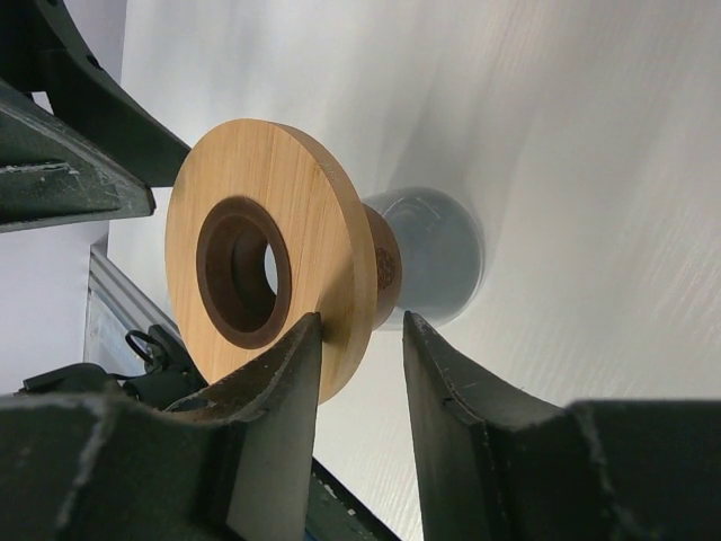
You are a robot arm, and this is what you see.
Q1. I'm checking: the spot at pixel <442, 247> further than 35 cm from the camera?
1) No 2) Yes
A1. 1

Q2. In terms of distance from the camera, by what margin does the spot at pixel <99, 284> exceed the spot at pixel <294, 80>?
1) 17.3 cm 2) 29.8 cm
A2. 2

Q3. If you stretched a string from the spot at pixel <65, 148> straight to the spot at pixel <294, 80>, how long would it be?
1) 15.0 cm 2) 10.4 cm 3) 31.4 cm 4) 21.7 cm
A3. 4

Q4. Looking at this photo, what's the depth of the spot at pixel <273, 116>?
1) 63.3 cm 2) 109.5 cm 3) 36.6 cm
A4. 3

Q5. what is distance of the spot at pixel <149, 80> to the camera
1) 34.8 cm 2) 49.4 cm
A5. 2

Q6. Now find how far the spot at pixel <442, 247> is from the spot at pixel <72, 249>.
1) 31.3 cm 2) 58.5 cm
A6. 2

